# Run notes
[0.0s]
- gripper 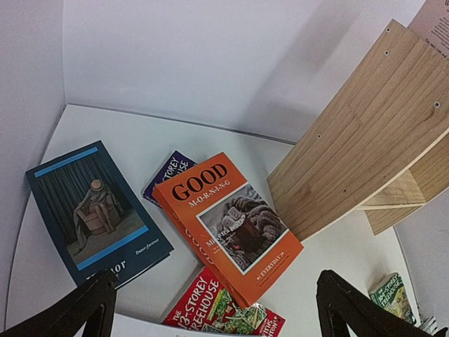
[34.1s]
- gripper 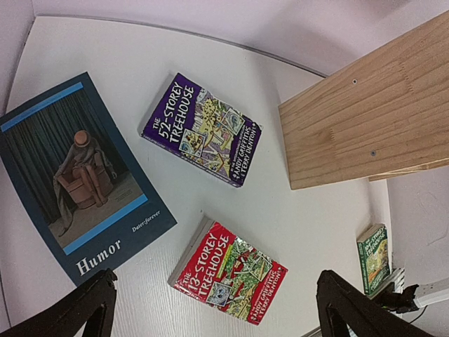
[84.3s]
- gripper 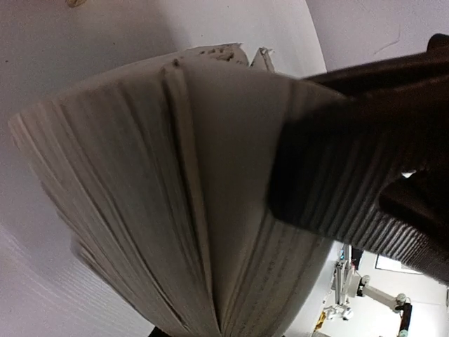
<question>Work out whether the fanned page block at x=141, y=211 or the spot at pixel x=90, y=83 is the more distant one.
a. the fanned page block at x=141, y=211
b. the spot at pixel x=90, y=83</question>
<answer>b</answer>
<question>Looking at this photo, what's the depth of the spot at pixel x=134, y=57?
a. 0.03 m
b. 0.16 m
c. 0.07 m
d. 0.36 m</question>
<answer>b</answer>
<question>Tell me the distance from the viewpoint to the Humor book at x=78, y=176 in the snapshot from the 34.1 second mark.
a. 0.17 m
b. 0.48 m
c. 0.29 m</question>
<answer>c</answer>
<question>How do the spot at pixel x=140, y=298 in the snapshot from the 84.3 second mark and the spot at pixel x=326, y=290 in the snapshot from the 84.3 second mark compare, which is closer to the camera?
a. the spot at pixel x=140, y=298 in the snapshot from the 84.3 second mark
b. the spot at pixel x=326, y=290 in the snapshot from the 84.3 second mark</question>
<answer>a</answer>
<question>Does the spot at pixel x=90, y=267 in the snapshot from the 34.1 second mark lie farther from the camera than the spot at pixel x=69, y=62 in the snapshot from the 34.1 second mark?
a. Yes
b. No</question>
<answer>b</answer>
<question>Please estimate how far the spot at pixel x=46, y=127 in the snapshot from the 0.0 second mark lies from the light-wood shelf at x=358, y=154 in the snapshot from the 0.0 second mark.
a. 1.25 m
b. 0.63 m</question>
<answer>b</answer>
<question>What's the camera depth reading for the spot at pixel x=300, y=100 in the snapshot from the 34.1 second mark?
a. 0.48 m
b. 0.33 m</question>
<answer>a</answer>
